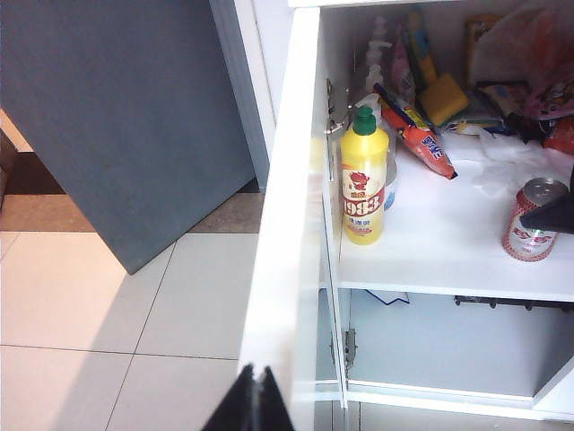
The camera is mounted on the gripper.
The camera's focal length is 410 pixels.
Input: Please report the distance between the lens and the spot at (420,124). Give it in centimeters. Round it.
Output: 67 cm, roughly.
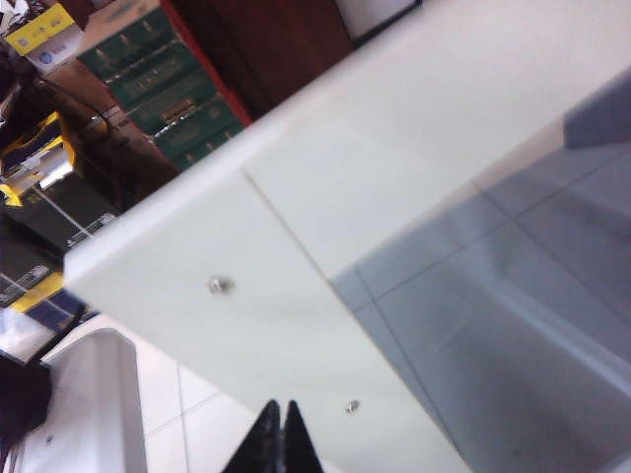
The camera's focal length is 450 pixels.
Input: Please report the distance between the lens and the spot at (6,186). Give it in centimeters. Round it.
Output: 121 cm, roughly.
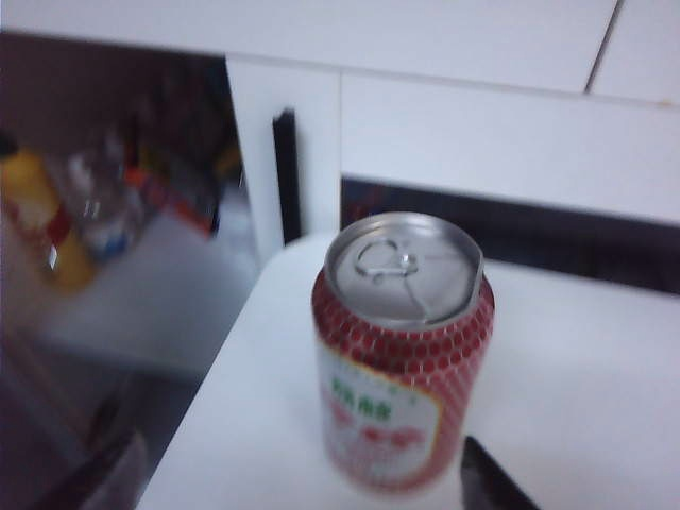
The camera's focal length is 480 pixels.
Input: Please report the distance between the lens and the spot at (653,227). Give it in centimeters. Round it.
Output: 32 cm, roughly.
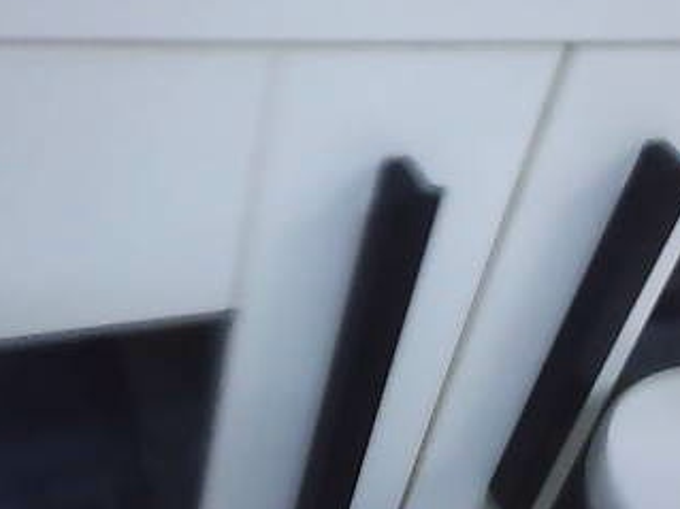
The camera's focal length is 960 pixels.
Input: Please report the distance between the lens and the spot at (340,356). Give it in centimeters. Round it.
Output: 25 cm, roughly.
